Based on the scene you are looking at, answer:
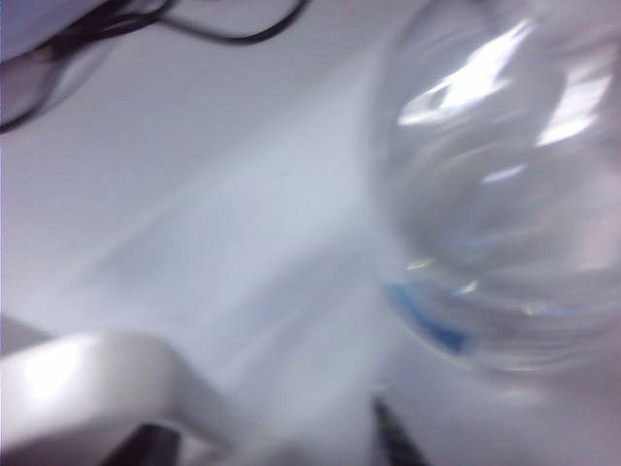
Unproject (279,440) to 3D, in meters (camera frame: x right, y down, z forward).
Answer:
(-0.012, 0.070, 0.148)

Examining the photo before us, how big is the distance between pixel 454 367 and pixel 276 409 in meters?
0.062

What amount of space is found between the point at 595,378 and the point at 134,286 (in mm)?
174

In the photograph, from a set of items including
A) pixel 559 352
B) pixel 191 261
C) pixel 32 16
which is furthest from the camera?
pixel 32 16

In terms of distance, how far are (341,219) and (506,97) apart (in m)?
0.088

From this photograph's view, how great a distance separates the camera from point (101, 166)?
0.754 ft

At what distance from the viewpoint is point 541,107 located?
18.1 centimetres

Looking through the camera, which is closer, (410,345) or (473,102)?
(410,345)

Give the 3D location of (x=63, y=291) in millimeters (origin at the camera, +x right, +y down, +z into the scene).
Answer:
(-113, 27, 198)

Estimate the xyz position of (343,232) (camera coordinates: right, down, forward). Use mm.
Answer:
(11, 0, 178)

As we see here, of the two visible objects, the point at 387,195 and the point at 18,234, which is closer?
the point at 387,195

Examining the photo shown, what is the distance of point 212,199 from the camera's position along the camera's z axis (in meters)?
0.202

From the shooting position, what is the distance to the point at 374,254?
17.1 centimetres

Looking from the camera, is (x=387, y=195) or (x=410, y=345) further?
(x=387, y=195)

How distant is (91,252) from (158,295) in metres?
0.046

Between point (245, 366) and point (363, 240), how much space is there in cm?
6.5

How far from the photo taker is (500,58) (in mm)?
198

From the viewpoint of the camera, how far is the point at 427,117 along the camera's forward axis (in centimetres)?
19.4

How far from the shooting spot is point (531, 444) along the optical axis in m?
0.132

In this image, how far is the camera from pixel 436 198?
0.574ft

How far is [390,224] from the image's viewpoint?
17.5 cm

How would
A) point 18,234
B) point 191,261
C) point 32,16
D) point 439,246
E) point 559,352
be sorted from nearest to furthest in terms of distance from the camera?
point 559,352, point 439,246, point 191,261, point 18,234, point 32,16

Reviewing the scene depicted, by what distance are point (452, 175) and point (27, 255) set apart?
7.86 inches
